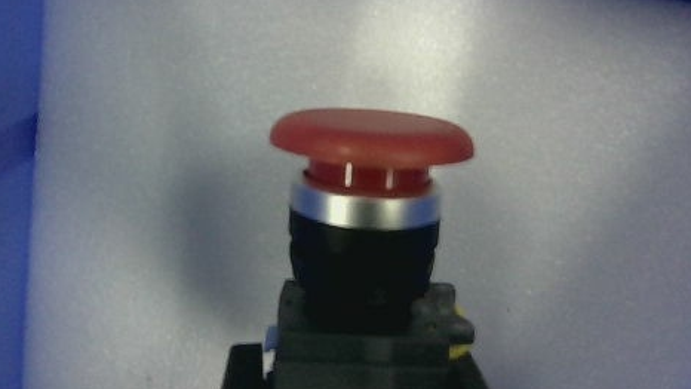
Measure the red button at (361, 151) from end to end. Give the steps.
True span ≈ 3.7 cm
Edges: (275, 145), (466, 159)
Span in pixels = √((466 - 275)² + (159 - 145)²) = 192 px
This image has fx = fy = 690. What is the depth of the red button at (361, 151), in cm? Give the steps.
Depth = focal length × true span / span in pixels = 690 × 3.7 / 192 = 13.3 cm
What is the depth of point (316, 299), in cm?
14.0
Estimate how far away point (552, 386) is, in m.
0.17
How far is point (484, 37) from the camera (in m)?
0.16
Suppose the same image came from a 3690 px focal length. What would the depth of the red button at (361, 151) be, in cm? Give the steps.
Depth = focal length × true span / span in pixels = 3690 × 3.7 / 192 = 71.1 cm
